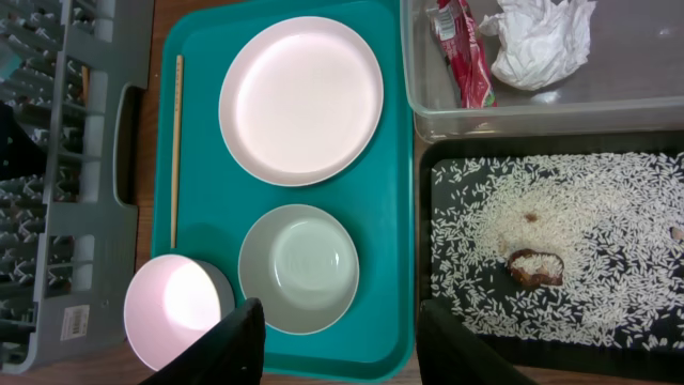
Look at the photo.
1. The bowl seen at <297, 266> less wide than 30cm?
yes
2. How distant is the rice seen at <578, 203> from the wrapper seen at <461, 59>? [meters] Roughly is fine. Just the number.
0.17
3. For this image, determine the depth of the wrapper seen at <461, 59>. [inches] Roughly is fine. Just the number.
13
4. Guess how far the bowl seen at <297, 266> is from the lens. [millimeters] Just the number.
369
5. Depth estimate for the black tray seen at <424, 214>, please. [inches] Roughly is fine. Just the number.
13
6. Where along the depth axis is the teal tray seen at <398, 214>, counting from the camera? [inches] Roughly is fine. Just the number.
14
